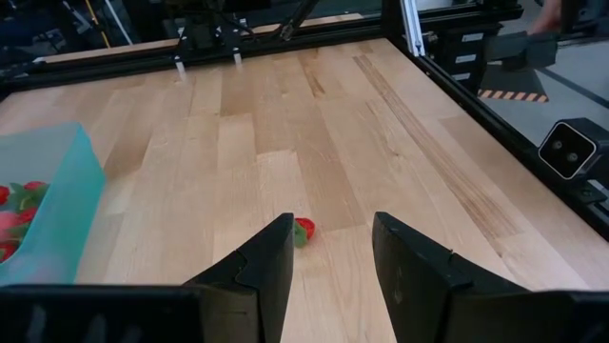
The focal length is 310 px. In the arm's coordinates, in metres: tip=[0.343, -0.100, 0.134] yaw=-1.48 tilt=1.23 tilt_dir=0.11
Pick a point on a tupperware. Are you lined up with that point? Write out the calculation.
Tupperware: at (48, 204)
Where the gripper would land if lowered vertically: below the picture
Offset right in the picture ≈ -0.225 m
Offset up in the picture ≈ 0.102 m
Picture right, in the arm's axes = (cos(yaw), sin(yaw)) = (cos(-1.48), sin(-1.48)) = (0.091, -0.996)
Picture up, in the arm's axes = (-sin(yaw), cos(yaw)) = (0.996, 0.091)
Move = offset right * picture right + offset up * picture up = -0.225 * (0.091, -0.996) + 0.102 * (0.996, 0.091) = (0.081, 0.233) m
Target = tip + move = (0.343, -0.100) + (0.081, 0.233) = (0.424, 0.133) m
Distance to move = sqrt(0.081^2 + 0.233^2) = 0.247 m
Lined up (within 0.02 m)? 0.247 >= 0.02, so no
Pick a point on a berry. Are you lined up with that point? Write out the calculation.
Berry: at (303, 229)
Where the gripper would land if lowered vertically: below the picture
Offset right in the picture ≈ -0.022 m
Offset up in the picture ≈ 0.100 m
Picture right, in the arm's axes = (cos(yaw), sin(yaw)) = (cos(-1.48), sin(-1.48)) = (0.091, -0.996)
Picture up, in the arm's axes = (-sin(yaw), cos(yaw)) = (0.996, 0.091)
Move = offset right * picture right + offset up * picture up = -0.022 * (0.091, -0.996) + 0.100 * (0.996, 0.091) = (0.098, 0.031) m
Target = tip + move = (0.343, -0.100) + (0.098, 0.031) = (0.441, -0.069) m
Distance to move = sqrt(0.098^2 + 0.031^2) = 0.103 m
Lined up (within 0.02 m)? 0.103 >= 0.02, so no
